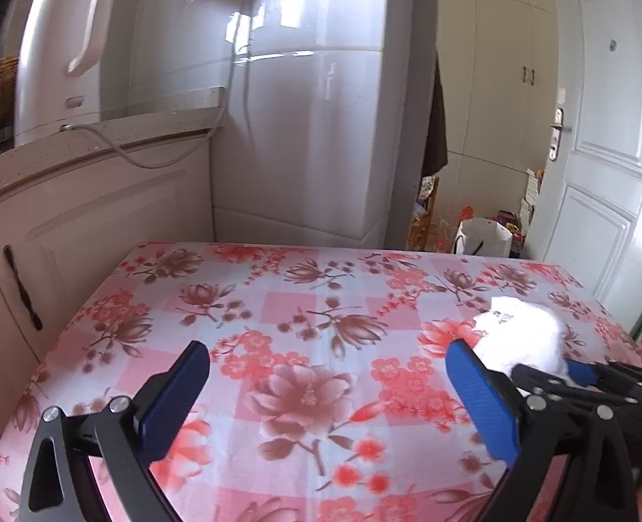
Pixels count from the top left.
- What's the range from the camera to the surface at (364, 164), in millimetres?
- approx. 410 mm
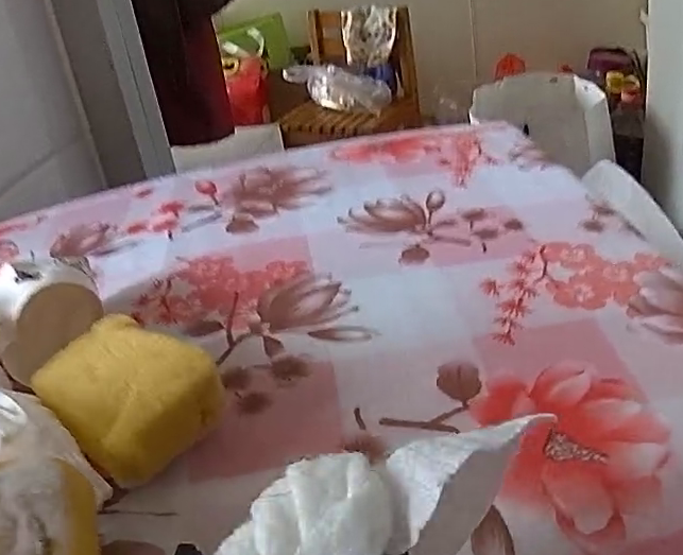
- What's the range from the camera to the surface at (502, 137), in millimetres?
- approx. 460 mm
